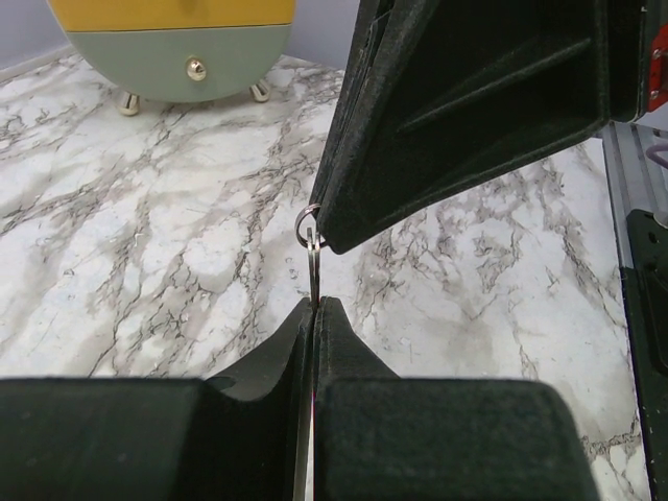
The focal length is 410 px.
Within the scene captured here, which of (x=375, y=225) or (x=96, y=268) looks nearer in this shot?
(x=375, y=225)

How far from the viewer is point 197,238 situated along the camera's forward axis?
0.343 meters

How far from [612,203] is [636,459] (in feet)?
0.934

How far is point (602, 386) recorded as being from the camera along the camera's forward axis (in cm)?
28.6

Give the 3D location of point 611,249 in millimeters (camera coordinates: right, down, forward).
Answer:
(261, -6, 388)

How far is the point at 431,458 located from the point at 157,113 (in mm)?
521

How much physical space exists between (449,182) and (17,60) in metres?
0.649

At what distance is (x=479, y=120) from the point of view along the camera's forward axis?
0.108 m

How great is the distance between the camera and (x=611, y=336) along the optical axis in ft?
1.041

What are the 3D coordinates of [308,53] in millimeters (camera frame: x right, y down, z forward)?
(-45, -311, 626)

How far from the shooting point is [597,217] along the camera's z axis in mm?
419

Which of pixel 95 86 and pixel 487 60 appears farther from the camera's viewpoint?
pixel 95 86

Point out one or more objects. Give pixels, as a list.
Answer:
- key (311, 272)

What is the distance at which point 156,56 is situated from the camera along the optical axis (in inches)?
16.20

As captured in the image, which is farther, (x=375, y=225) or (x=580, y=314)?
(x=580, y=314)

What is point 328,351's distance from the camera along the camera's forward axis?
0.093 metres

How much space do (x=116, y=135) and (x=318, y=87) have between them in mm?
262

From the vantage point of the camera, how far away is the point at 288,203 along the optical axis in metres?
0.386
